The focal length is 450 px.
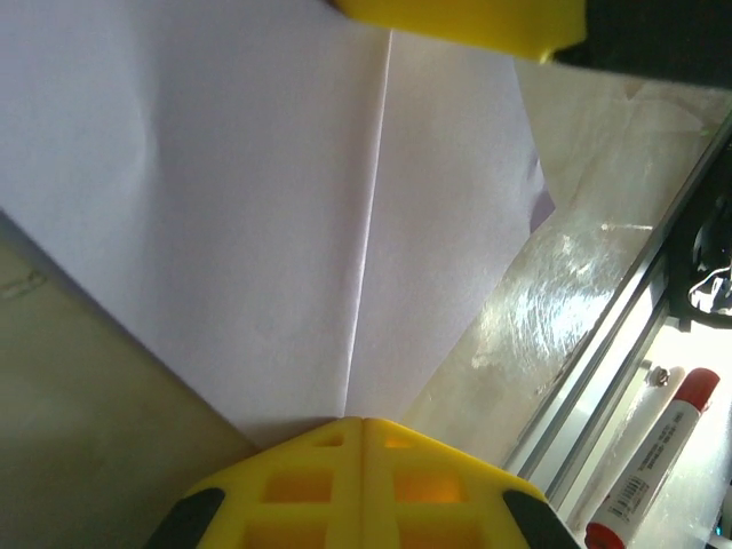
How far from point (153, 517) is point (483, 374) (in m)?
0.09

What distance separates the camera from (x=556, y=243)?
137mm

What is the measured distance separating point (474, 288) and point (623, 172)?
9.0 centimetres

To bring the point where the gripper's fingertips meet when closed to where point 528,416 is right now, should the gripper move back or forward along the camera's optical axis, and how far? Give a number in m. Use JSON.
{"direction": "forward", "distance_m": 0.056}

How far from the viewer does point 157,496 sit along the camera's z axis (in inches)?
2.72

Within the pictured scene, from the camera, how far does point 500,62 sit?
10.2 cm

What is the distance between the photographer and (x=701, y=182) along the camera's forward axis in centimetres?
22.5

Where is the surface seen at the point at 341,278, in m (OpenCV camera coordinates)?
(-0.003, 0.000, 0.084)

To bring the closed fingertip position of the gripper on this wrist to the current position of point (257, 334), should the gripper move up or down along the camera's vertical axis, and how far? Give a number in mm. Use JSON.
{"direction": "up", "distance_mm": 25}

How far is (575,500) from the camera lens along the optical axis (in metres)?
0.19

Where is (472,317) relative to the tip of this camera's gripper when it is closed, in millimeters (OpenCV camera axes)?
(28, -24, 21)

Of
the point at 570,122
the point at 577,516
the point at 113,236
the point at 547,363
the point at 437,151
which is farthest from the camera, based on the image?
the point at 577,516

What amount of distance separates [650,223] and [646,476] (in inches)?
4.76

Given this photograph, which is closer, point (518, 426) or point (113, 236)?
point (113, 236)

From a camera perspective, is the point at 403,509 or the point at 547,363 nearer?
the point at 403,509

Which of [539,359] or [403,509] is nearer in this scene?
[403,509]

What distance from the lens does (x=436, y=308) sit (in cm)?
10.5

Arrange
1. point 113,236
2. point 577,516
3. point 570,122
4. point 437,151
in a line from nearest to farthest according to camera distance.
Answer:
point 113,236, point 437,151, point 570,122, point 577,516

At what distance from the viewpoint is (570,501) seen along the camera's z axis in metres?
0.18

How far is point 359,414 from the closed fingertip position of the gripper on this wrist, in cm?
0.6

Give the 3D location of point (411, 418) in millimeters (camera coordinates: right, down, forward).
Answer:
(13, 33, 107)

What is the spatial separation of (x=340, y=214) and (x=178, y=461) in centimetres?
4.9

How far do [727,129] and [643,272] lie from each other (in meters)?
0.11

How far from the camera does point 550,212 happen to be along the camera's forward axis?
131 mm

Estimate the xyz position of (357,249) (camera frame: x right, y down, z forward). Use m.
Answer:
(0.000, -0.005, 0.086)

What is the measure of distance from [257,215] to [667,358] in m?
0.26

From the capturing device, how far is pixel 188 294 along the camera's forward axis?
0.07m
